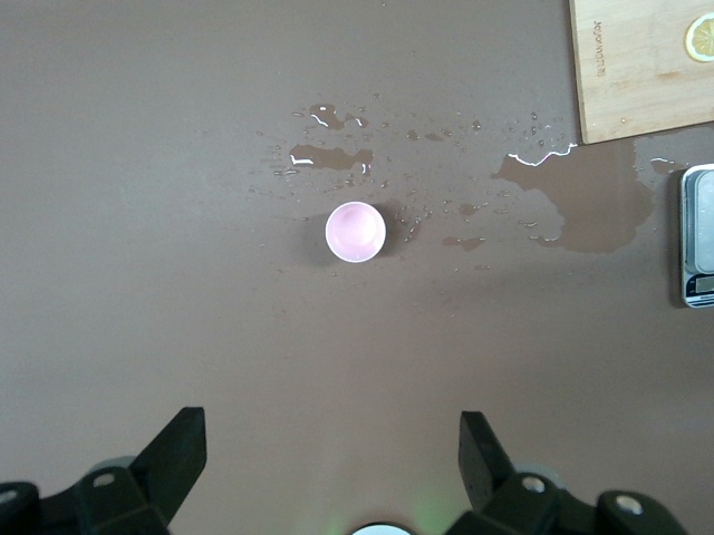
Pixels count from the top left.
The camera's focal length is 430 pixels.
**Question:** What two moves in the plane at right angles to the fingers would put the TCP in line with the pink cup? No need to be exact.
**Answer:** 2 mm to the right and 80 mm up should do it.

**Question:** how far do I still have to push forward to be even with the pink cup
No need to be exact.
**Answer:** 435 mm along the approach axis.

